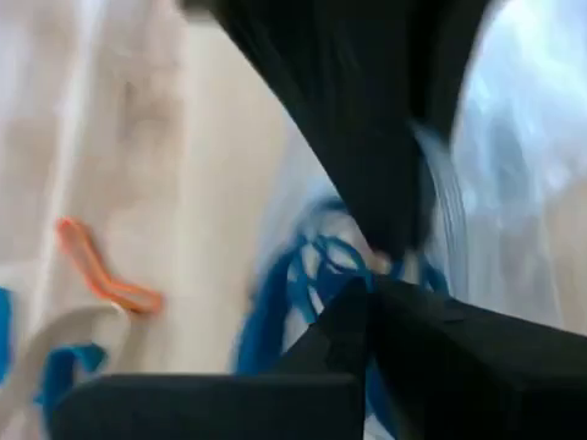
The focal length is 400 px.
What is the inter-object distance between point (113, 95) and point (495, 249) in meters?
0.239

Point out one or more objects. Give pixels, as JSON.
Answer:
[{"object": "blue rubber bands", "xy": [308, 284]}]

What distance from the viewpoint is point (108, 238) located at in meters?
0.223

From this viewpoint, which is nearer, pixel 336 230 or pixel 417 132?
pixel 417 132

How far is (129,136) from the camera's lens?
0.243 metres

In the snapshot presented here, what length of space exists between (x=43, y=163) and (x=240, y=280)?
0.519 feet

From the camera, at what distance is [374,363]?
9.0 cm

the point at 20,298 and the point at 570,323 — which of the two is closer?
the point at 570,323

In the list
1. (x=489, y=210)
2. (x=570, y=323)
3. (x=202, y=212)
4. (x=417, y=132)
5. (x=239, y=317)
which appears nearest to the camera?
(x=417, y=132)

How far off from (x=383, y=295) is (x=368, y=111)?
0.040 m

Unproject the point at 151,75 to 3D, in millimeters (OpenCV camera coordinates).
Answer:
(-87, -90, 254)

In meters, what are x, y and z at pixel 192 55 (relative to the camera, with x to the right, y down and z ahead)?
(-0.061, -0.101, 0.248)

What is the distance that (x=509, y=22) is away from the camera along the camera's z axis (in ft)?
0.612

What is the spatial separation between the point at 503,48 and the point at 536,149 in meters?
0.056

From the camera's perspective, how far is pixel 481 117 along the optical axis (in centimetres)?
17.7

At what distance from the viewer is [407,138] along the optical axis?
8.0 cm

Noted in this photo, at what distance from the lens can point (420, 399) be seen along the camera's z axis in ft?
0.208

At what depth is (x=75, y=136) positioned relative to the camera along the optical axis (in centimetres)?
25.7
